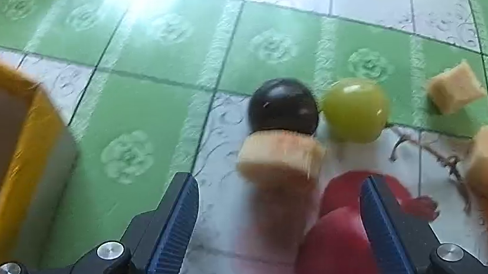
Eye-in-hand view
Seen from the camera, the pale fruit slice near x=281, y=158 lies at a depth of 121 mm.
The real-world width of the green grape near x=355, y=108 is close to 28 mm.
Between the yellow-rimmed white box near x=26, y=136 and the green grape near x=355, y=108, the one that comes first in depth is the yellow-rimmed white box.
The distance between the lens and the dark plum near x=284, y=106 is 137 mm.
